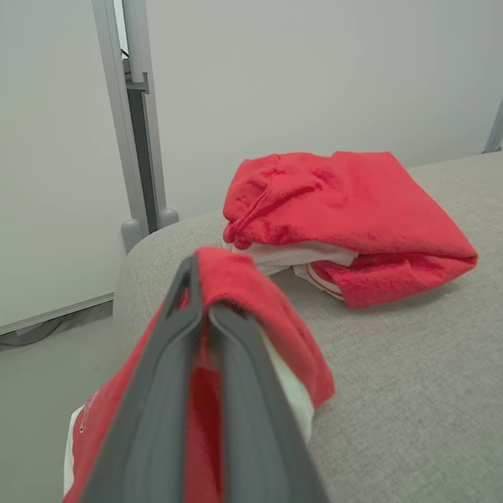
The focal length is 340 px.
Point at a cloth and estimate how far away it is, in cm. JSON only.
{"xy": [333, 217], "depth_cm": 22.6}
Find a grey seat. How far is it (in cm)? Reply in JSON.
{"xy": [492, 407], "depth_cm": 18.3}
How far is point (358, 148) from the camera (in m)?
0.84
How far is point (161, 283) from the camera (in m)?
0.33
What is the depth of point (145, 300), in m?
0.33
